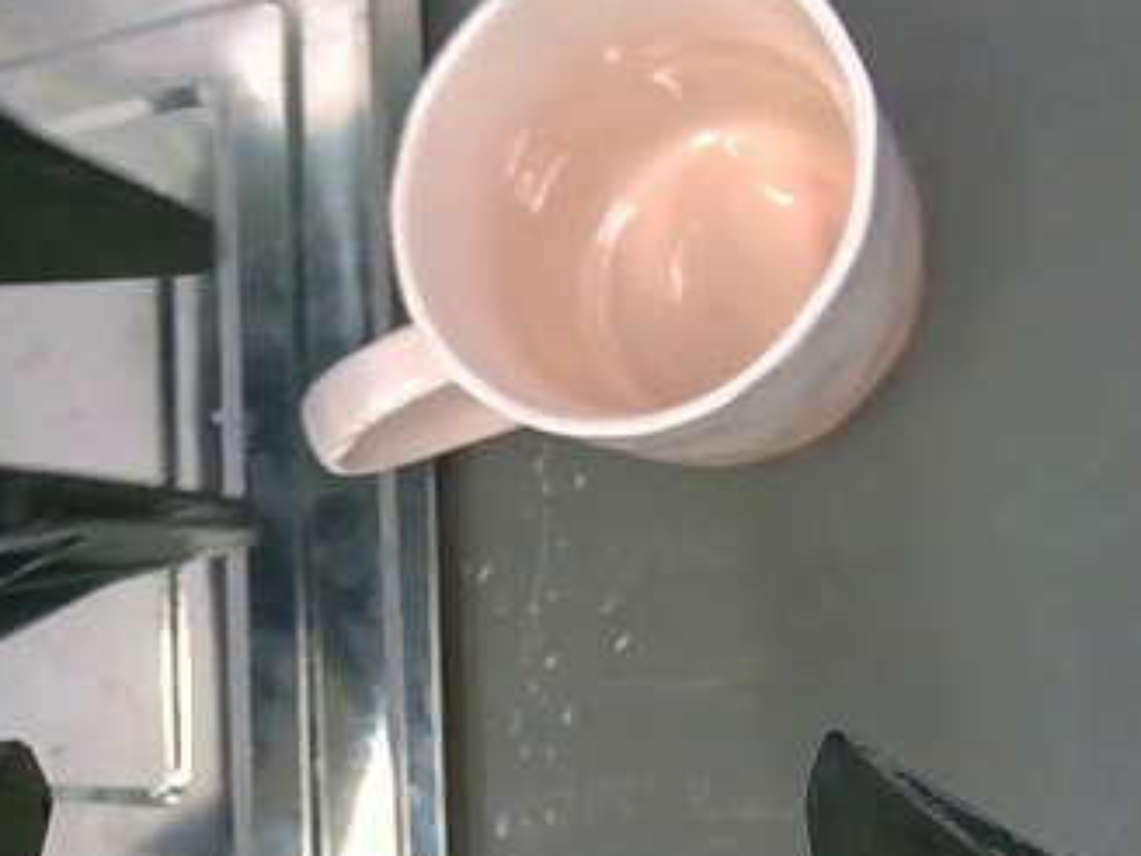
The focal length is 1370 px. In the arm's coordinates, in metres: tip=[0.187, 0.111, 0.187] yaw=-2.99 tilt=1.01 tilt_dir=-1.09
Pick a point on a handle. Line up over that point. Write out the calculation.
Handle: at (384, 408)
Spot straight below the gripper: (788, 715)
Gap right in the image ~ -0.061 m
Gap up in the image ~ 0.061 m
Image right, in the arm's axes = (cos(yaw), sin(yaw)) = (cos(-2.99), sin(-2.99)) = (-0.989, -0.151)
Image up, in the arm's axes = (-sin(yaw), cos(yaw)) = (0.151, -0.989)
Move = gap right * image right + gap up * image up = -0.061 * (-0.989, -0.151) + 0.061 * (0.151, -0.989) = (0.070, -0.051) m
New position = tip + move = (0.187, 0.111) + (0.070, -0.051) = (0.257, 0.060) m
Distance to move = sqrt(0.070**2 + (-0.051)**2) = 0.087 m
Lined up before the move (within 0.02 m)? 0.087 >= 0.02, so no
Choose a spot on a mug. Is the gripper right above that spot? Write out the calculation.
Mug: at (655, 217)
Spot straight below the gripper: (788, 715)
Gap right in the image ~ -0.027 m
Gap up in the image ~ 0.114 m
Image right, in the arm's axes = (cos(yaw), sin(yaw)) = (cos(-2.99), sin(-2.99)) = (-0.989, -0.151)
Image up, in the arm's axes = (-sin(yaw), cos(yaw)) = (0.151, -0.989)
Move = gap right * image right + gap up * image up = -0.027 * (-0.989, -0.151) + 0.114 * (0.151, -0.989) = (0.044, -0.109) m
New position = tip + move = (0.187, 0.111) + (0.044, -0.109) = (0.231, 0.002) m
Distance to move = sqrt(0.044**2 + (-0.109)**2) = 0.118 m
Lined up (within 0.02 m)? 0.118 >= 0.02, so no
